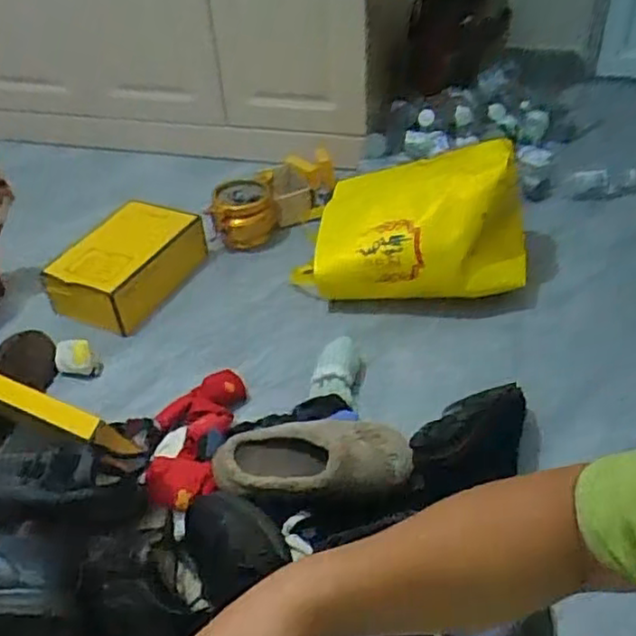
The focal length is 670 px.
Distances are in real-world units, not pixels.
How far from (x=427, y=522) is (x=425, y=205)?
0.82 meters

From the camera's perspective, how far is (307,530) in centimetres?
87.3

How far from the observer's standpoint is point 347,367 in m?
1.09

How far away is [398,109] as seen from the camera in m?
1.79

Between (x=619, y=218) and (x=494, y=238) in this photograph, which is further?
(x=619, y=218)

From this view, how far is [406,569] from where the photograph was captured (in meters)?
0.36

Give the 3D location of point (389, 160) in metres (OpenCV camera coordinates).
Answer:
(0.161, -0.354, 1.504)

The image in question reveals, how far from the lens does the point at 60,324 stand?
4.122 feet

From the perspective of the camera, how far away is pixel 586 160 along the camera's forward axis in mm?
1620

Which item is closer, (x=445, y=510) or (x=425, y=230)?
(x=445, y=510)

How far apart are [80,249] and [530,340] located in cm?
84.6

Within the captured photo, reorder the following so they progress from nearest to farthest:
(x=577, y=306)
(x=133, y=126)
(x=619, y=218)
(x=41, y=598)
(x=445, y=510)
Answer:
(x=445, y=510), (x=41, y=598), (x=577, y=306), (x=619, y=218), (x=133, y=126)

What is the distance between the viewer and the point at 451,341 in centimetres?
118.3

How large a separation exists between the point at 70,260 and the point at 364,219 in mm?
559

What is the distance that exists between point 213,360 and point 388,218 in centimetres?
39.9

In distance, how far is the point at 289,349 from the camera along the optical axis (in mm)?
1213

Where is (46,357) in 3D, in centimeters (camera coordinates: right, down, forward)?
(-45.6, 6.6, 112.6)

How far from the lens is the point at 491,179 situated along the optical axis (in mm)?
1126

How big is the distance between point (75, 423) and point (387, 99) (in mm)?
1209

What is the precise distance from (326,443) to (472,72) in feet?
3.95

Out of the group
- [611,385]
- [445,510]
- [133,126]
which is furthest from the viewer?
[133,126]

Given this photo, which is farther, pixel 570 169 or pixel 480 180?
pixel 570 169

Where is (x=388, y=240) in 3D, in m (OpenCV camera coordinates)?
(0.123, -0.134, 1.164)
